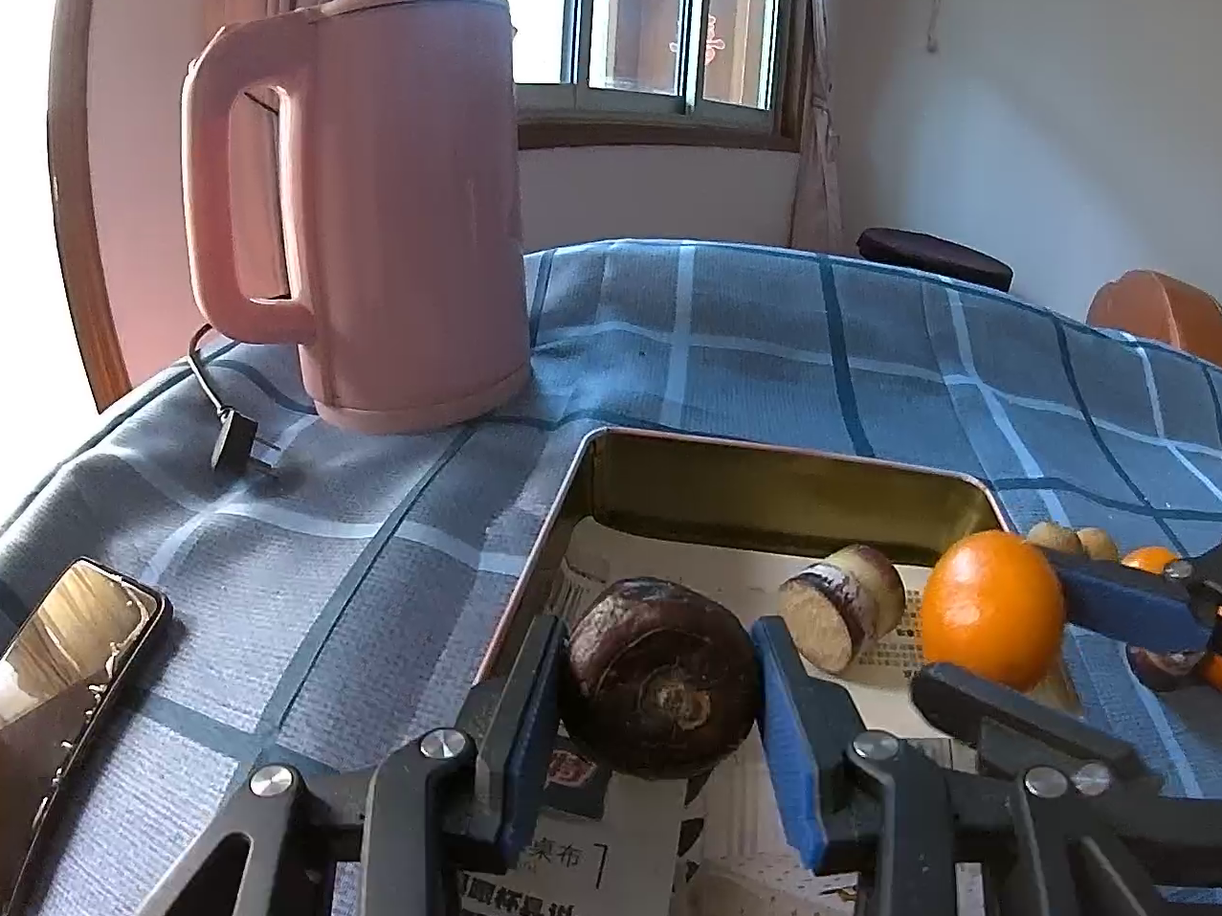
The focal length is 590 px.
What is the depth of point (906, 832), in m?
0.058
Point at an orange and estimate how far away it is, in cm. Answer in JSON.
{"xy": [989, 613], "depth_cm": 10.5}
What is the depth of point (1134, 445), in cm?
33.2
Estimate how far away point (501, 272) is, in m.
0.289
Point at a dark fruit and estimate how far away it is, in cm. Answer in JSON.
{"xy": [659, 673], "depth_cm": 9.9}
